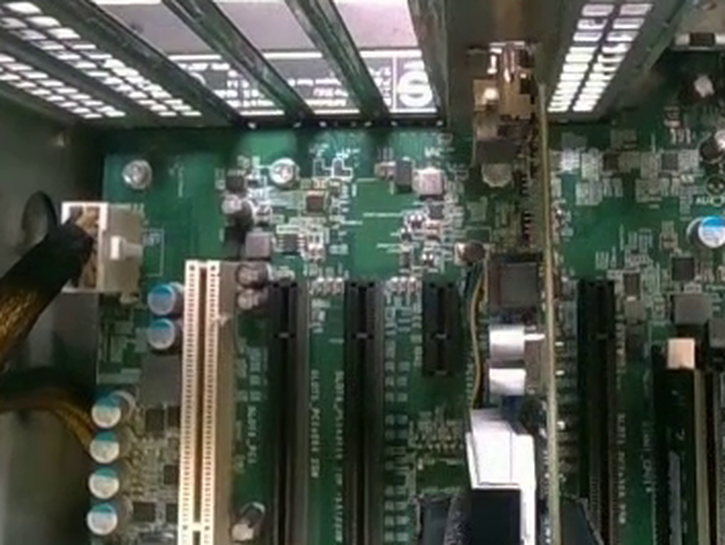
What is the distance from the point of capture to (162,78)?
184 millimetres

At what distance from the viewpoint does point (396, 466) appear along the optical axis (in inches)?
8.60

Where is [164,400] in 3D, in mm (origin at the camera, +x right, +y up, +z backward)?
(-52, -34, -225)

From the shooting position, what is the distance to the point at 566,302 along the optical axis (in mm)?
213

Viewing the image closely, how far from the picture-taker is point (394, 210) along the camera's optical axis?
22.1 cm

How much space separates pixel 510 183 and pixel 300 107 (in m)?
0.060

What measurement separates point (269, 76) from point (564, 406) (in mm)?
113

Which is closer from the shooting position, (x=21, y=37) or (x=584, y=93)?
(x=21, y=37)

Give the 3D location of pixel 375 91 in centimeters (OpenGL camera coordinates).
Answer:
(0.3, 4.5, -19.6)

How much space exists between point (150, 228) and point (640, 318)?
0.447 ft

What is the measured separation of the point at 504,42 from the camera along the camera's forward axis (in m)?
0.148

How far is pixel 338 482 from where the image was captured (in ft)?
0.722

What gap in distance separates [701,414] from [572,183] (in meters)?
0.069

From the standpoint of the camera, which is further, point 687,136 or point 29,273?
point 687,136

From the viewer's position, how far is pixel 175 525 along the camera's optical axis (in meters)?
0.226

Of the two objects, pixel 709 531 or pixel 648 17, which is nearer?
pixel 648 17

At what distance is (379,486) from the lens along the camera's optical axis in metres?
0.217
